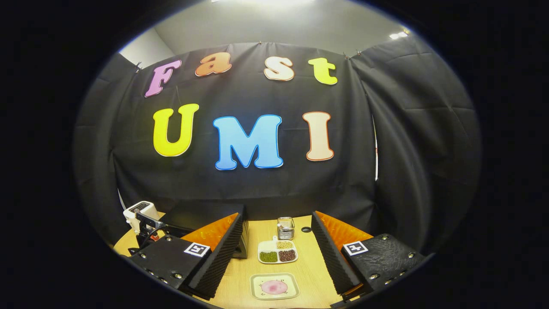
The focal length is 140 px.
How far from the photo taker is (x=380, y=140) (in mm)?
709

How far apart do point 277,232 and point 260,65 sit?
1073mm

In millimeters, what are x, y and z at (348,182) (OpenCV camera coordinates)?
(466, 182, 777)

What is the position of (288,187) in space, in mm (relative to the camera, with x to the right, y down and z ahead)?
(74, 185, 723)

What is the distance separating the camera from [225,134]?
2.135 feet

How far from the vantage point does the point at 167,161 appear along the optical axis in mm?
591

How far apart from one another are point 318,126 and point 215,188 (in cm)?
68.6

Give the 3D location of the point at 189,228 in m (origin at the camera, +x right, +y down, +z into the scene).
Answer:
(-0.290, 0.275, 0.337)

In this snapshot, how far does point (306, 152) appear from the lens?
732mm

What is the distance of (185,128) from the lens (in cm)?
59.6

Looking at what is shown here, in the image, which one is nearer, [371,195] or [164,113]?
[164,113]

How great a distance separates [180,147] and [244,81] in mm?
539

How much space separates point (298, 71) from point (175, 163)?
38.25 inches

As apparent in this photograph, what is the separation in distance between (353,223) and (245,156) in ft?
2.898

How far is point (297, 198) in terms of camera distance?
734mm

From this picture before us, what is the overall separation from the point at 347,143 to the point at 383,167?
1.020 feet

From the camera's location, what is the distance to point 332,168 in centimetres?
76.0

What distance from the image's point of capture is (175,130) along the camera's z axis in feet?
1.928

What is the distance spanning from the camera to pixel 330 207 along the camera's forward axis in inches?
30.52

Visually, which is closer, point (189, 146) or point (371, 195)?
point (189, 146)

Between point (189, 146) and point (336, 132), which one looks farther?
point (336, 132)
